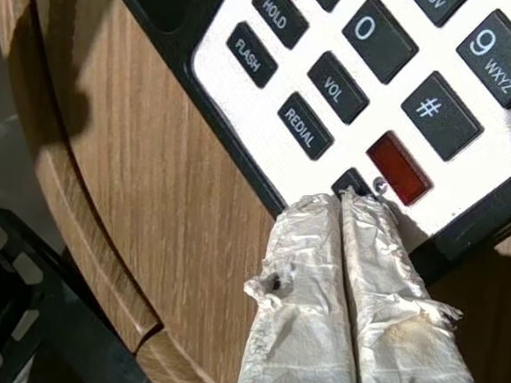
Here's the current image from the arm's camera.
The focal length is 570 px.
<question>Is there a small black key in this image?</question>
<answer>Yes.</answer>
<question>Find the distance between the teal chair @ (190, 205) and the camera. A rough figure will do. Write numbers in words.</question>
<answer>Not in this picture.</answer>
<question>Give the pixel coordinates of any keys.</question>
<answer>(391, 43)</answer>
